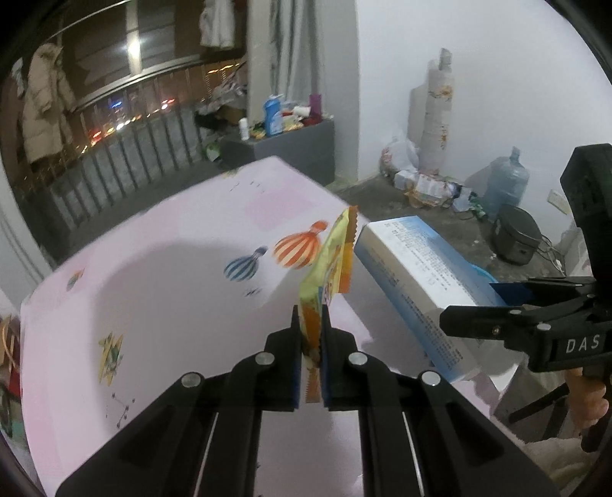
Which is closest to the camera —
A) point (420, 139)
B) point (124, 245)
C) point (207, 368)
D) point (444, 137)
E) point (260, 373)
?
point (260, 373)

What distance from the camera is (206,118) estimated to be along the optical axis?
55.61 inches

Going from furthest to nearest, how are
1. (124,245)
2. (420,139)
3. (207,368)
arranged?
(420,139) > (124,245) > (207,368)

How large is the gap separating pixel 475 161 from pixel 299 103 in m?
1.145

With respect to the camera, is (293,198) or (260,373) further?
(293,198)

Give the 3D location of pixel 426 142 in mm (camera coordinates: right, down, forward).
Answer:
(776, -738, 1248)

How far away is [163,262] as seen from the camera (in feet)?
0.999

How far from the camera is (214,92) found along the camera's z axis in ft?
4.241

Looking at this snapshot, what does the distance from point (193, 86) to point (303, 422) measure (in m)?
2.377

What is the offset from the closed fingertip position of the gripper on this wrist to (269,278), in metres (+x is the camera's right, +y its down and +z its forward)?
(-0.042, -0.009, 0.142)

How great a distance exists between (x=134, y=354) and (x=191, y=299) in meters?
0.101

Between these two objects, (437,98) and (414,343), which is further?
(437,98)

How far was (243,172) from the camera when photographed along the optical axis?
18.99 inches

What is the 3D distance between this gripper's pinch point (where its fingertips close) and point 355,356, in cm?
5.7

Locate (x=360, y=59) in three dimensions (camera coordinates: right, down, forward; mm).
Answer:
(282, -1026, 880)

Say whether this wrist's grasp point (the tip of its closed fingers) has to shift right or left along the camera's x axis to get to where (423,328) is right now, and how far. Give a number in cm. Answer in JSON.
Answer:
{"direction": "right", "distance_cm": 8.7}

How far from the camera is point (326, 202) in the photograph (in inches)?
15.01

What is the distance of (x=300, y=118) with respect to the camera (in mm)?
1071

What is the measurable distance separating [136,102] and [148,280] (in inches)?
82.52

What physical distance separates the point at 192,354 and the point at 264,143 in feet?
3.059

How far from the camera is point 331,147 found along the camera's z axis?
123.7 cm

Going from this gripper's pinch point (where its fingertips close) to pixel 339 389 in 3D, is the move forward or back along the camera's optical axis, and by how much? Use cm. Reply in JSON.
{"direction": "back", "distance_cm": 6.6}

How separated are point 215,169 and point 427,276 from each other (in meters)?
1.969

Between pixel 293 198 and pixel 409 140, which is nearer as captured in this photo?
pixel 293 198

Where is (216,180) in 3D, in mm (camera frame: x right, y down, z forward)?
(-194, -166, 470)

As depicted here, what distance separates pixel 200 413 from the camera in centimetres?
5.3

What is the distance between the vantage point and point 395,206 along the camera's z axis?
1.179 m
